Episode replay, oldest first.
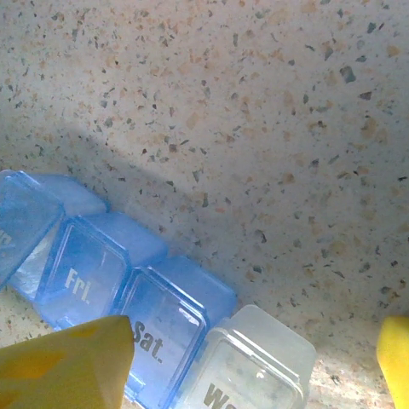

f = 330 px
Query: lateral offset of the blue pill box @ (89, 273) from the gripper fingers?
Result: 50mm left
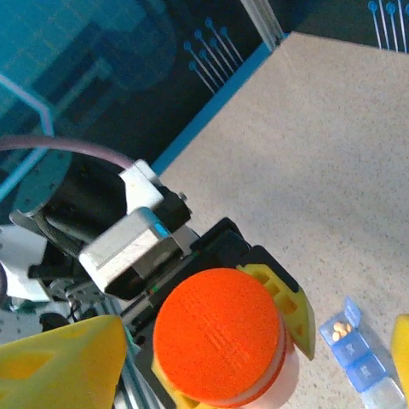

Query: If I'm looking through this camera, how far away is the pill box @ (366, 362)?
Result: 378mm
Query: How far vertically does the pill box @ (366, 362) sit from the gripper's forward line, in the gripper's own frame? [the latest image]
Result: 253mm down
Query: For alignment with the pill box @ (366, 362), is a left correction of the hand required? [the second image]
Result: no
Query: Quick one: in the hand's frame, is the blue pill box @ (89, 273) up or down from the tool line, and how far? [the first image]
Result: 10mm up
